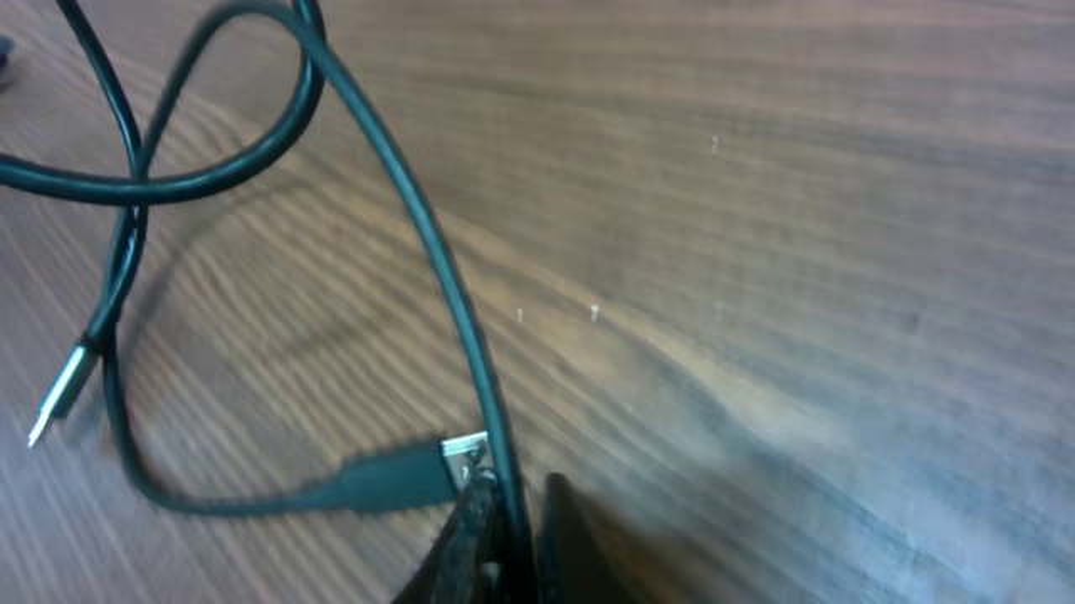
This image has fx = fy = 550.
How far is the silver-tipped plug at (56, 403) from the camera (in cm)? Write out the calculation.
Actual span ≈ 3.4 cm
Edge pixels: (31, 446), (88, 351)
Span in pixels = √((88 − 31)² + (446 − 351)²) = 111 px
Depth = focal length × actual span / span in pixels = 550 × 3.4 / 111 = 16.8 cm
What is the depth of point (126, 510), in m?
0.148
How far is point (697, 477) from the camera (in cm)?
11.1
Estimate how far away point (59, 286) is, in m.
0.207
